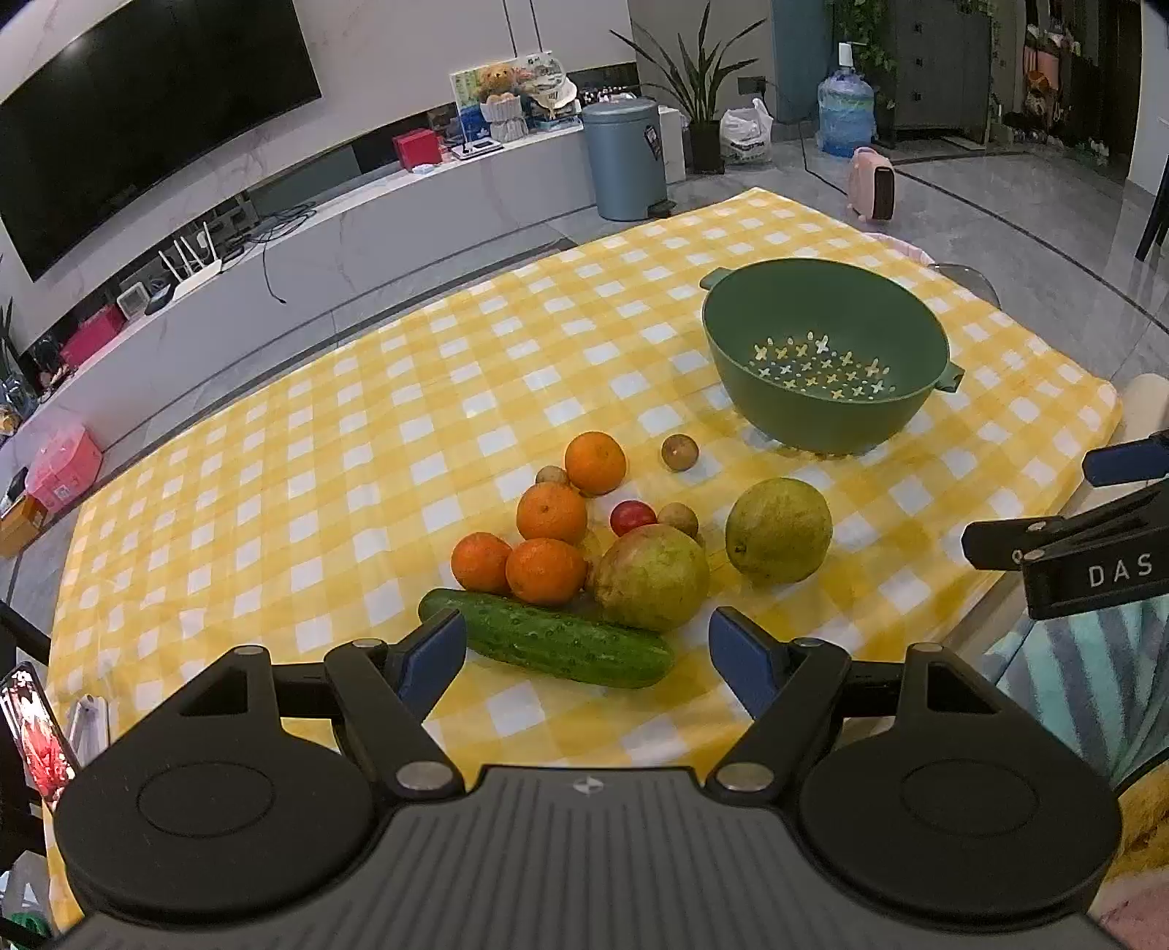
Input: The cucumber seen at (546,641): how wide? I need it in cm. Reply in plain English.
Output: To fit around the cucumber seen at (546,641), the fingers should spread 3.5 centimeters.
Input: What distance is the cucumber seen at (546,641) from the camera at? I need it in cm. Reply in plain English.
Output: The distance between the lens and the cucumber seen at (546,641) is 29.4 centimeters.
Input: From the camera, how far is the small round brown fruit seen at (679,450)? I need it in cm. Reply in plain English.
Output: The z-distance from the camera to the small round brown fruit seen at (679,450) is 38.6 centimeters.
